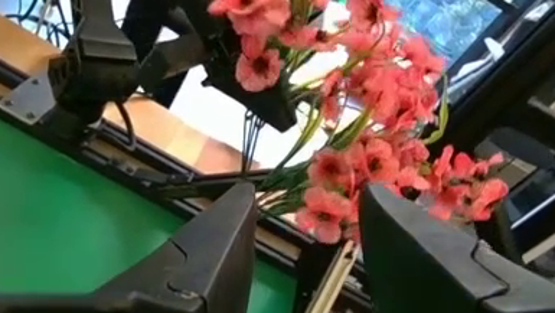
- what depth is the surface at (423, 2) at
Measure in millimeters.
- about 3277mm
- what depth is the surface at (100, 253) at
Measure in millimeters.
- about 517mm
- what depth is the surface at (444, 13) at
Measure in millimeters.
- about 3294mm
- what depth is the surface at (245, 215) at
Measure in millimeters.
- about 88mm
